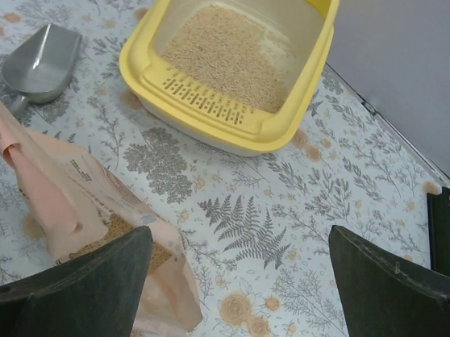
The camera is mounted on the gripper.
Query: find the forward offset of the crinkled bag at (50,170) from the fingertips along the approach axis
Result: approximately 4.2 cm
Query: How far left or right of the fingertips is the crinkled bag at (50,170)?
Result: left 10.8 cm
